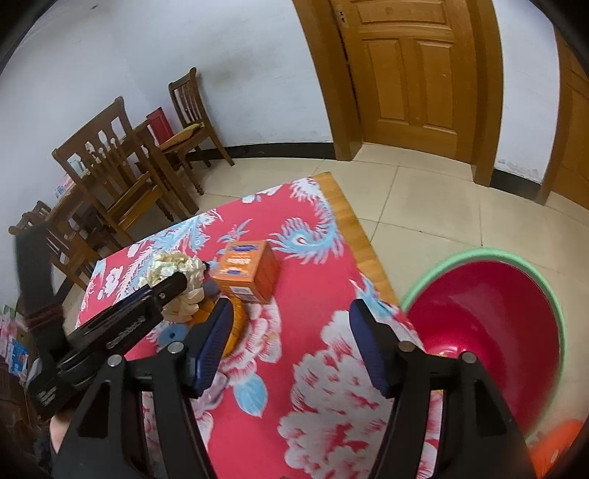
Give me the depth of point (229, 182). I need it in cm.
Point (229, 182) sits 162.3 cm from the camera.
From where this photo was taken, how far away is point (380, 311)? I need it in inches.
In camera coordinates, point (380, 311) has a depth of 7.1 in.
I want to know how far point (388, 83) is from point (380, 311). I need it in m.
Point (388, 83) and point (380, 311) sit about 1.405 m from each other.
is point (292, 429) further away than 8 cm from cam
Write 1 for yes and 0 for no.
1
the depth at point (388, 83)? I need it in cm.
From the viewpoint of this photo, point (388, 83) is 100.8 cm away.
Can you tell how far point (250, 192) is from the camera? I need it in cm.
Point (250, 192) lies at roughly 143.5 cm from the camera.
